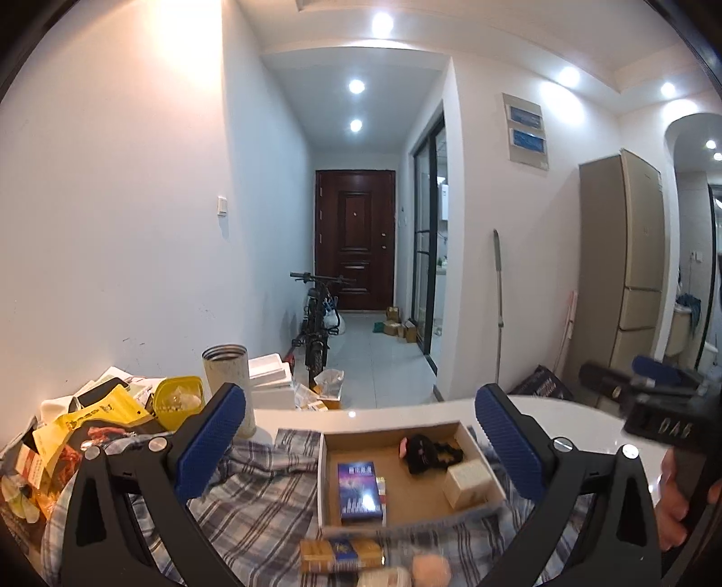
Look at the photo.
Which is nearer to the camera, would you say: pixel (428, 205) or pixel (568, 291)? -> pixel (568, 291)
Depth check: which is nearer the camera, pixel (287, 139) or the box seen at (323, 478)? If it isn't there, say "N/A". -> the box seen at (323, 478)
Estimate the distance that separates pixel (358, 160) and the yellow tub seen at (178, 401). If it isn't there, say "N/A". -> 4.12 meters
